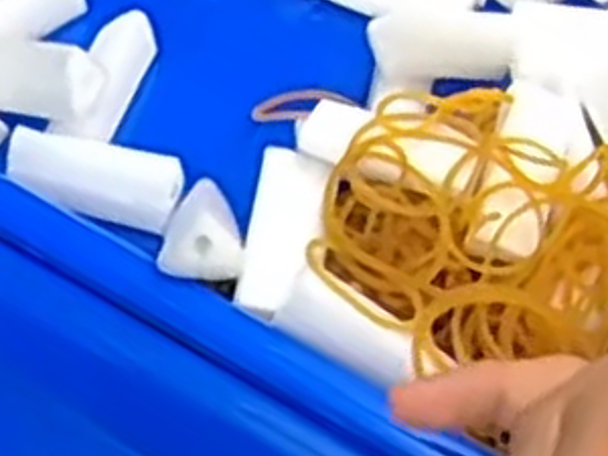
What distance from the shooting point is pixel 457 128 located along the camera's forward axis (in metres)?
0.329

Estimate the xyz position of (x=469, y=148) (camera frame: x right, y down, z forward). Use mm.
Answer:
(41, -20, 323)

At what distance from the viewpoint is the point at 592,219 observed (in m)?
0.315

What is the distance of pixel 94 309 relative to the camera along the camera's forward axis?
0.316 m

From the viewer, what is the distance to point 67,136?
1.146 ft

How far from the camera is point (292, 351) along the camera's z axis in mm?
308

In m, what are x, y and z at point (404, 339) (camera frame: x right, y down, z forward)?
(0.023, 0.025, 0.303)

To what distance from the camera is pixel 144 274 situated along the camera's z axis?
31.5cm

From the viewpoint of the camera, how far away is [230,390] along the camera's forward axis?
0.304 metres

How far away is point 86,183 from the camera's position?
1.142 feet

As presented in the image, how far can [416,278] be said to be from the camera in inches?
12.85
